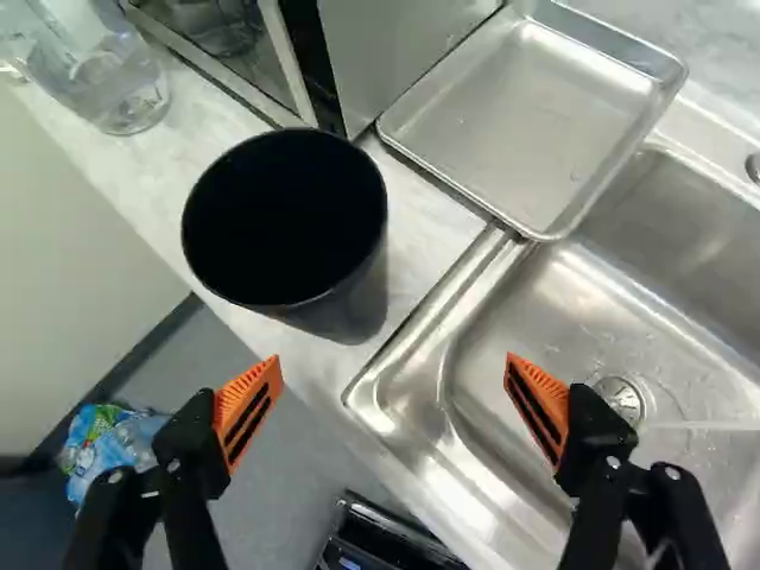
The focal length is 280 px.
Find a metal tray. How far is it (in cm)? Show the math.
Position in the image: (526, 119)
Edges: (456, 50), (624, 163)
Apparent size = sqrt((624 - 456)**2 + (163 - 50)**2) = 202 px
True size ~ 23.6 cm
Depth = focal length * true size / apparent size = 280 * 23.6 / 202 = 32.7 cm
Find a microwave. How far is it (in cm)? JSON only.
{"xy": [321, 64], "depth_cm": 21.6}
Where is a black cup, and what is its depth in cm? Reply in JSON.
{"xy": [286, 216], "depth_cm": 17.7}
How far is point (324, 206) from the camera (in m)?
0.18
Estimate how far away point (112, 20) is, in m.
0.26
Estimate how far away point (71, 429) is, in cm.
92.9
